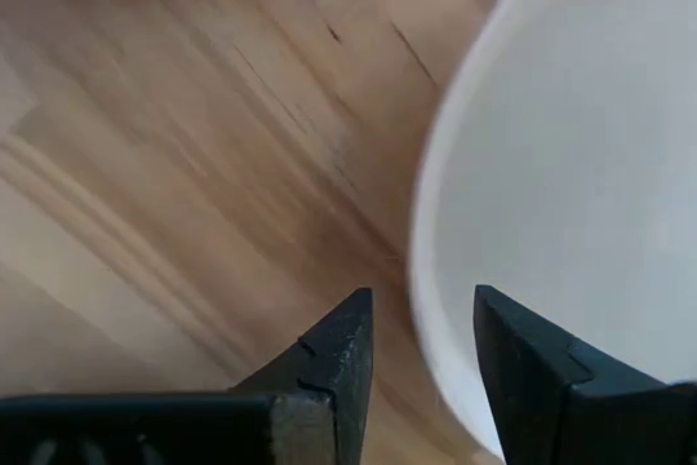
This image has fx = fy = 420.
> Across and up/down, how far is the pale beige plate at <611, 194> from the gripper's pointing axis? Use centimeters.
Move 6.2 cm to the right and 2.0 cm up.
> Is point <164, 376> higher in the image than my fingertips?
No.
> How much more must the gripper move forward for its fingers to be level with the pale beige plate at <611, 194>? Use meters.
Still 0.035 m.
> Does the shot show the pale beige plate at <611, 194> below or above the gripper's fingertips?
In the shot, the pale beige plate at <611, 194> is above the gripper's fingertips.
